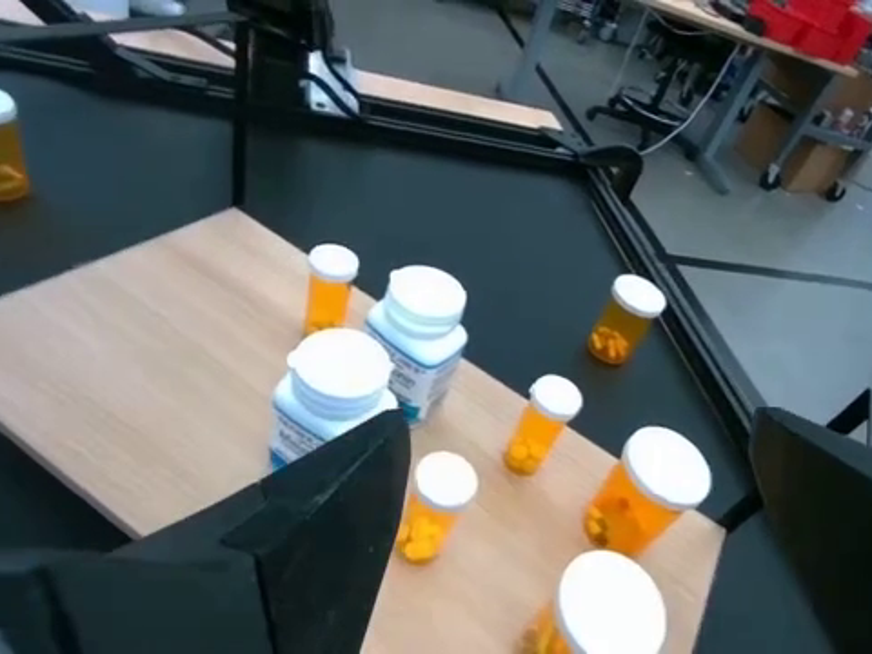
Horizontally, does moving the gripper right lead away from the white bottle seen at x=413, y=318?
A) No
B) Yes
B
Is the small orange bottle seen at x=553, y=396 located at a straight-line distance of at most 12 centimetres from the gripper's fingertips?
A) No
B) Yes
A
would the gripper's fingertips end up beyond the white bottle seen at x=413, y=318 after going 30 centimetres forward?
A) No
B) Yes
B
